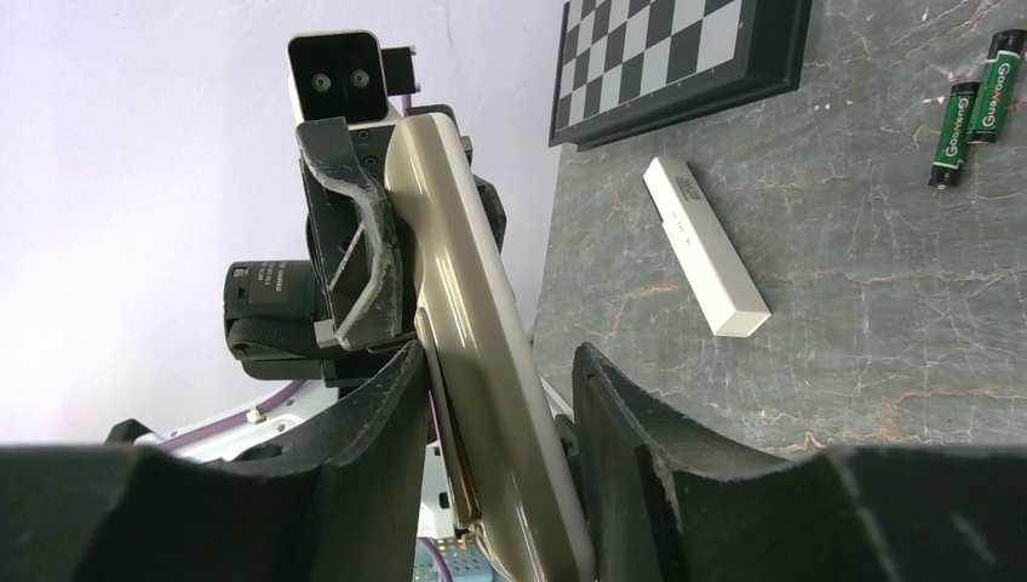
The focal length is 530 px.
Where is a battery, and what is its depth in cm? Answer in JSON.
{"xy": [950, 157], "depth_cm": 22.0}
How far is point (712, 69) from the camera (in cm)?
32.8
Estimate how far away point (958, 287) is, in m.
0.22
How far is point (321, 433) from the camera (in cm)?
8.3
